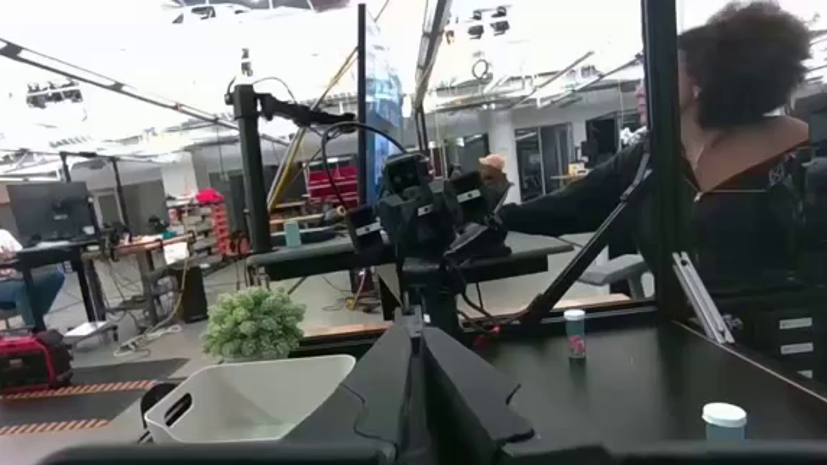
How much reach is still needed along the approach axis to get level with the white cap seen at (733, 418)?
about 19.1 cm
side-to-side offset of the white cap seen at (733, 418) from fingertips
right 25.9 cm
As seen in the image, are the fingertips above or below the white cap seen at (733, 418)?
above
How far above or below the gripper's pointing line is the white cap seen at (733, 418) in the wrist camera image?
down 17.1 cm
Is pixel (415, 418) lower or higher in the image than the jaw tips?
lower
